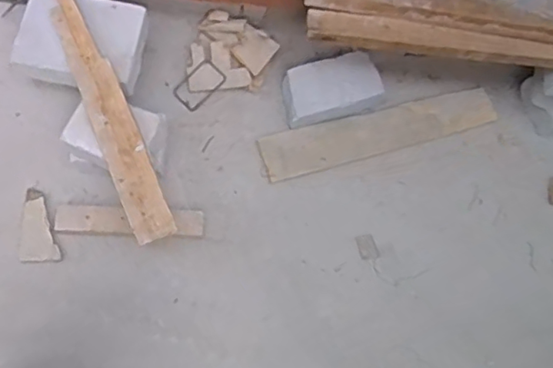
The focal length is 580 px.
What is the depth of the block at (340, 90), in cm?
138.9
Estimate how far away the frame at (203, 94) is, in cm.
141.7
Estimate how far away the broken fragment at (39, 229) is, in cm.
129.1
